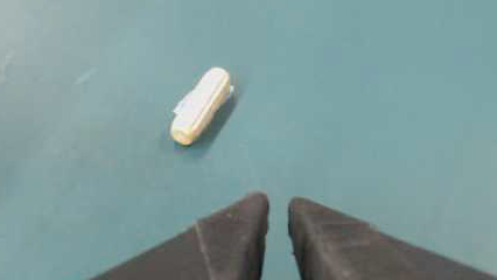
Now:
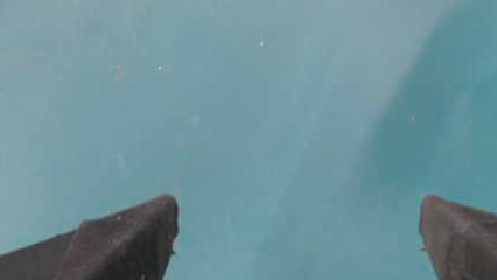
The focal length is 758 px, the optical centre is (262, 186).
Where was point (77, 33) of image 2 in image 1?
[93, 220]
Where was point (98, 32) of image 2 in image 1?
[116, 219]
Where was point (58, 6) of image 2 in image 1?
[74, 193]
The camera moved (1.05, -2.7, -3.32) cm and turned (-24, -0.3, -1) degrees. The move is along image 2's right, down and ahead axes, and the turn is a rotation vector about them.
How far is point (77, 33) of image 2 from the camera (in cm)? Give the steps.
In image 1: (93, 220)
Lens distortion: small
Corrected for the turn = (93, 220) rotated by (24, 0.3, 1) degrees = (87, -115)
Parallax in y = -115 − 33 = -148 px
Pixels from centre = -115 − 186 = -301 px
Depth = (focal length × move down − pixels from centre × move ahead) ÷ parallax = (758 × (-2.7) − (-301) × (-3.32)) ÷ (-148) = (-2046.6 − 999.32) ÷ (-148) = -3045.92 ÷ (-148) = 20.6 cm
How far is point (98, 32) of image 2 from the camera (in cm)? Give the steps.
In image 1: (116, 219)
Lens distortion: small
Corrected for the turn = (116, 219) rotated by (24, 0.3, 1) degrees = (112, -115)
Parallax in y = -115 − 32 = -147 px
Pixels from centre = -115 − 186 = -301 px
Depth = (focal length × move down − pixels from centre × move ahead) ÷ parallax = (758 × (-2.7) − (-301) × (-3.32)) ÷ (-147) = (-2046.6 − 999.32) ÷ (-147) = -3045.92 ÷ (-147) = 20.7 cm
